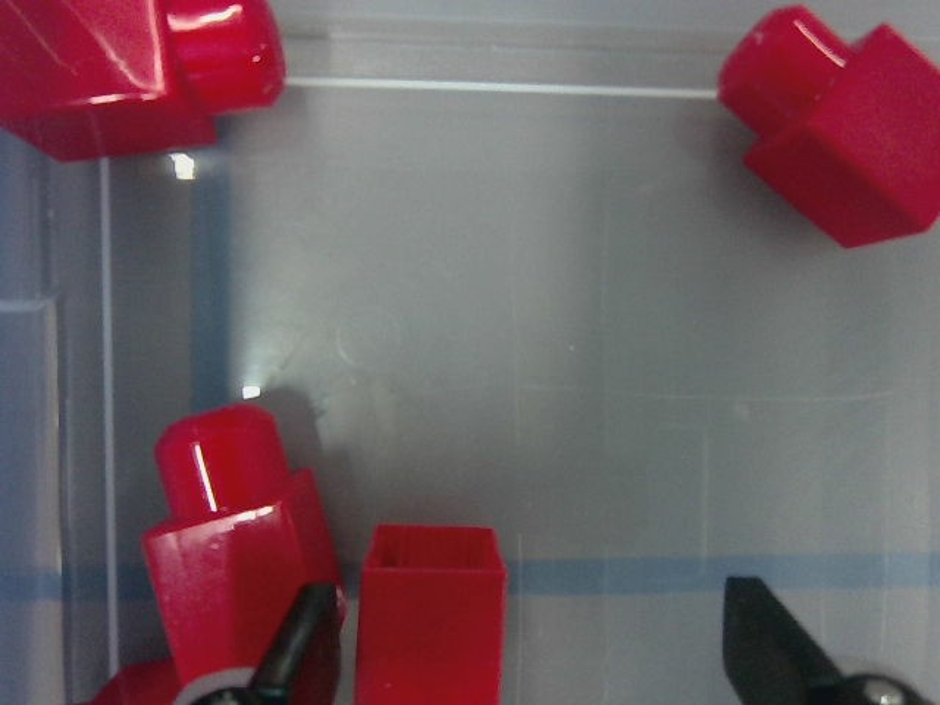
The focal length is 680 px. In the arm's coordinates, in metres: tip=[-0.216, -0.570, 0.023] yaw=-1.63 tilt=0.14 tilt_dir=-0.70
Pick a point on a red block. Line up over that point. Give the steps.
Red block: pixel (432, 595)
Where the gripper would land: (512, 566)
Error right in the image ~ -0.022 m
Error up in the image ~ 0.008 m (as if seen from straight overhead; perspective puts the point's pixel below the landing spot)
Image right, in the arm's axes = (cos(yaw), sin(yaw)) = (cos(-1.63), sin(-1.63)) = (-0.059, -0.998)
Image up, in the arm's axes = (-sin(yaw), cos(yaw)) = (0.998, -0.059)
Move = error right * image right + error up * image up = -0.022 * (-0.059, -0.998) + 0.008 * (0.998, -0.059) = (0.009, 0.021) m
New position = tip + move = (-0.216, -0.570) + (0.009, 0.021) = (-0.207, -0.549) m
Distance to move = sqrt(0.009**2 + 0.021**2) = 0.023 m
Lined up before the move (within 0.02 m)? 0.023 >= 0.02, so no
